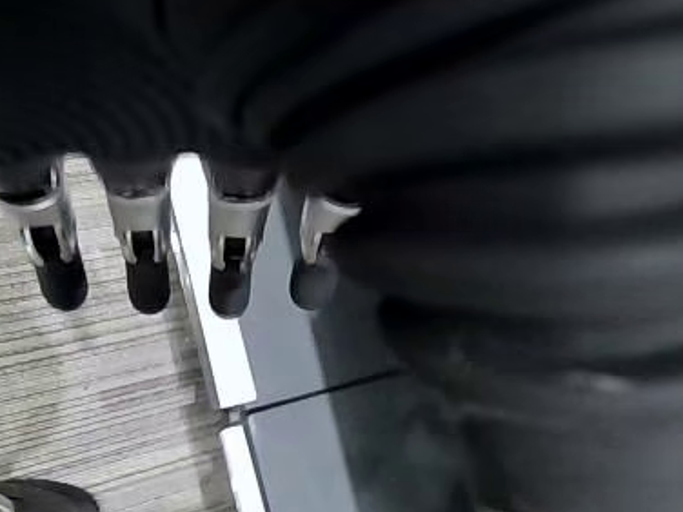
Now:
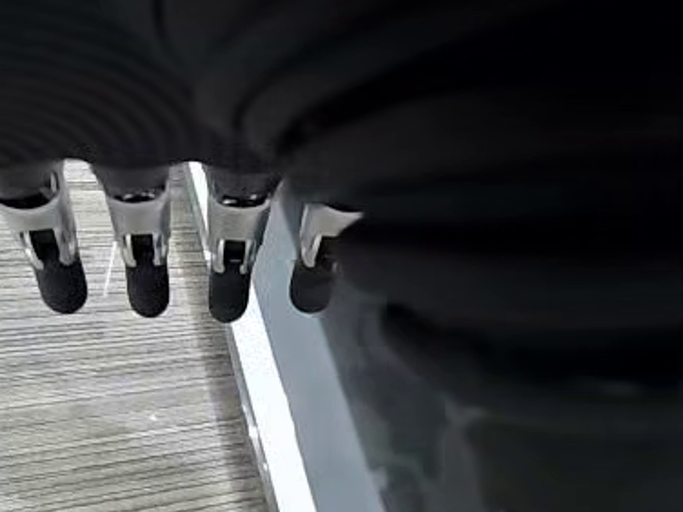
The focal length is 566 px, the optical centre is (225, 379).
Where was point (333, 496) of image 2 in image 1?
[260, 331]
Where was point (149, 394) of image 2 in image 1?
hidden
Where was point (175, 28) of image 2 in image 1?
on the gripper
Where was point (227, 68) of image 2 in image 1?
on the gripper
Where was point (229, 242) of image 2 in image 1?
on the gripper
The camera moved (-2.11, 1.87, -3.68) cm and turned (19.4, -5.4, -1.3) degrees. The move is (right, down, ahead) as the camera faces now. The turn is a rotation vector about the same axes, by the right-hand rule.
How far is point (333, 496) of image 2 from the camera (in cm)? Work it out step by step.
Same point in image 1: (260, 331)
Lens distortion: small
Without the rotation = (260, 331) rotated by (-19.4, 5.4, 1.3) degrees = (315, 528)
Parallax in y = 528 - 496 = 32 px
Pixels from centre = 528 - 379 = 149 px
Depth = (focal length × move down - pixels from centre × move ahead) / parallax = (566 × 1.87 - 149 × (-3.68)) / 32 = (1058.42 - (-548.32)) / 32 = 1606.74 / 32 = 50.2 cm
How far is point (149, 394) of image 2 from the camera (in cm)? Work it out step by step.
Same point in image 1: hidden, so can't triangulate
Estimated depth ≈ 66.3 cm
